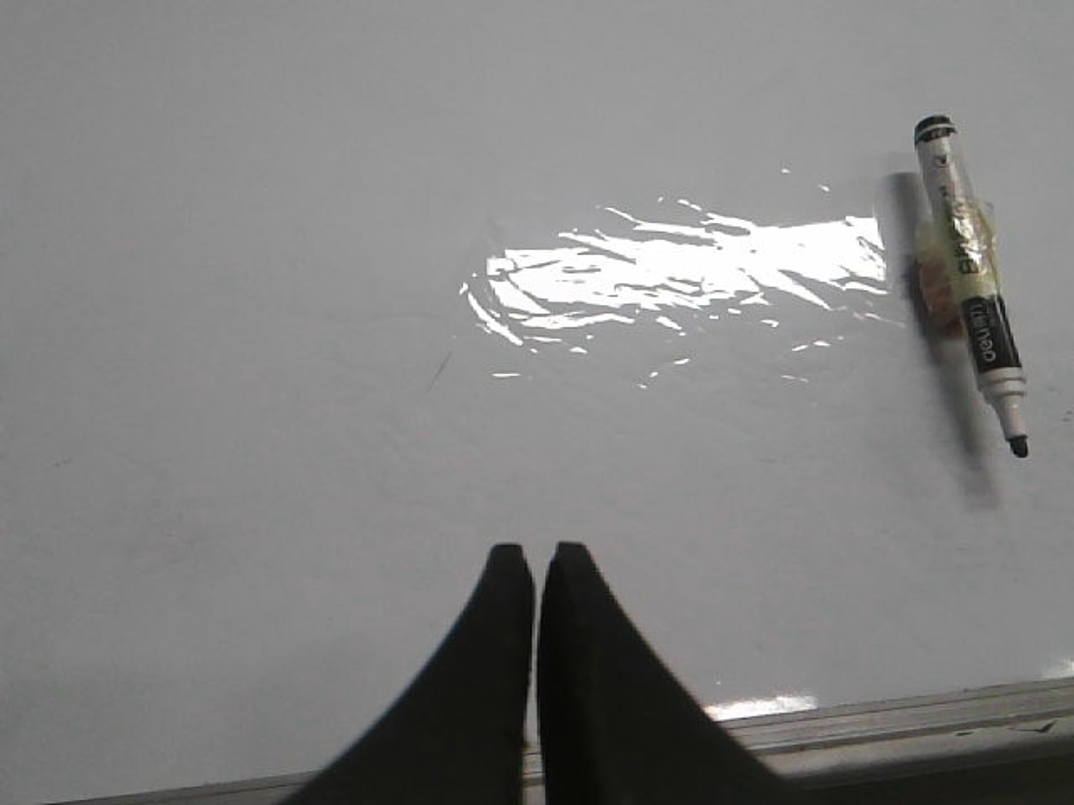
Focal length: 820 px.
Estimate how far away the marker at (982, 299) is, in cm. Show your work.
Physical span ≈ 12.4 cm
Edges: (935, 117), (1023, 456)
Apparent span = √((1023 - 935)² + (456 - 117)²) = 350 px
Distance from the camera = focal length · physical span / apparent span = 820 · 12.4 / 350 = 29.1 cm
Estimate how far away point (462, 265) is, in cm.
32.4
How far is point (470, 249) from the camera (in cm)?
32.7
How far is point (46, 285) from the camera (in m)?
0.313
